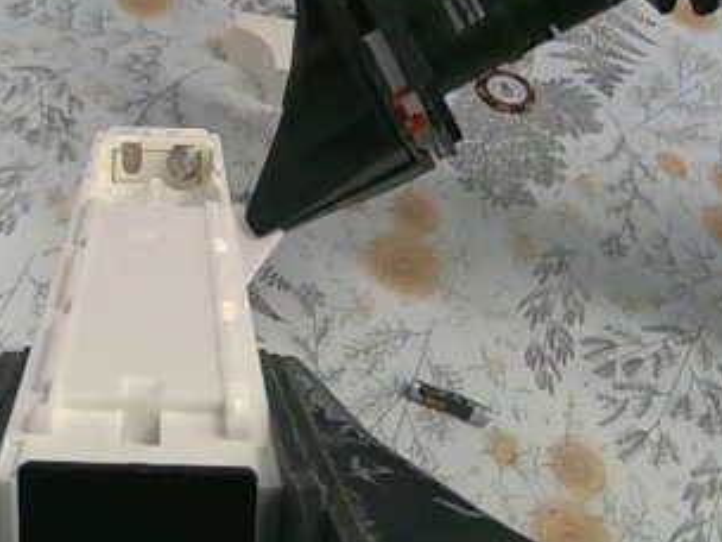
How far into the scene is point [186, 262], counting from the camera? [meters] 0.149 m from the camera.
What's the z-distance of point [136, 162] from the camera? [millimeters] I'd say 194 mm.
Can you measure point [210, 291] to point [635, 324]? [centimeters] roughly 50.2 cm
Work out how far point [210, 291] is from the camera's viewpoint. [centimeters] Estimated at 14.0 cm.
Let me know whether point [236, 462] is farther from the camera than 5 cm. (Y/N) Y.
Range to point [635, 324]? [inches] Depth: 24.1 in.
